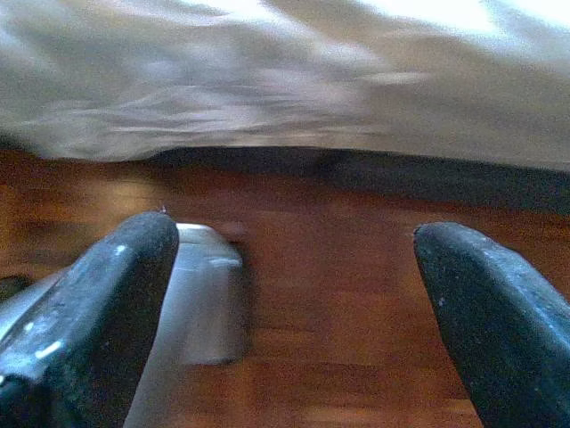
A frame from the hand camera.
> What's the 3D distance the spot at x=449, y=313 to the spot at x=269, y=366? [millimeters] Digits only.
882
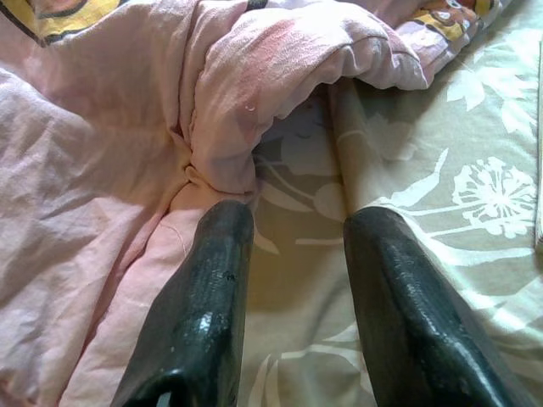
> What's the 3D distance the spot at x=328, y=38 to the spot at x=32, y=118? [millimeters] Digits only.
156
